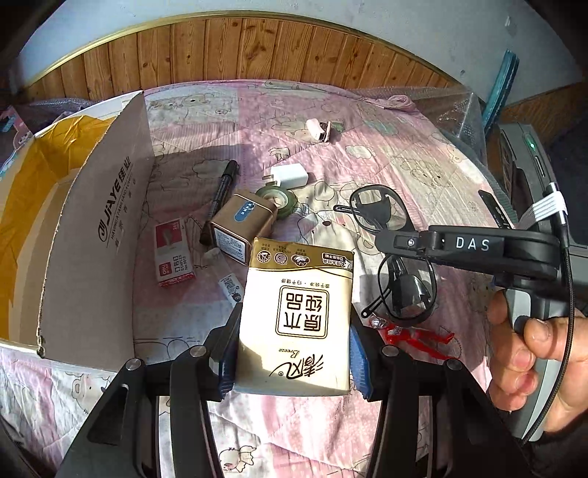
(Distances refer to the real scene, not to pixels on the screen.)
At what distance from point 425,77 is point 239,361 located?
928 millimetres

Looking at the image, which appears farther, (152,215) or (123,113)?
(152,215)

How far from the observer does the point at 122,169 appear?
0.17 m

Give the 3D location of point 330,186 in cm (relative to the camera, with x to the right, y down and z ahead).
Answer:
(5.3, -9.0, 31.4)

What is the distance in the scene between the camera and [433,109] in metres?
0.64

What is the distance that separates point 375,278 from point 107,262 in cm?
26.8

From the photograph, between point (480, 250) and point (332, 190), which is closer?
point (480, 250)

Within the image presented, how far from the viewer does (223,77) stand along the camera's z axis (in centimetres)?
46.4

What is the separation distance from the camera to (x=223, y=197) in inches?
10.10

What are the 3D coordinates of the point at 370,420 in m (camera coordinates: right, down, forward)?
(0.072, 0.162, 0.159)

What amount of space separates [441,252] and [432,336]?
0.17 m

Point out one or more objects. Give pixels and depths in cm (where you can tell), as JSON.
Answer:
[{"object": "gold tin", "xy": [241, 228], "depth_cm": 19.4}, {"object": "open cardboard box", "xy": [88, 228]}, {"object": "glasses", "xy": [378, 209]}]

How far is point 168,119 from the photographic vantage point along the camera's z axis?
35.8 cm

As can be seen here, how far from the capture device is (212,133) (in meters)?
0.34

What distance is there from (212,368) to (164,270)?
0.16 m

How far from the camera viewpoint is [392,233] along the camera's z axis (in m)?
0.17

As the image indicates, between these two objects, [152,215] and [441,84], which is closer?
[152,215]

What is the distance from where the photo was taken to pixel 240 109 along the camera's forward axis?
408 millimetres
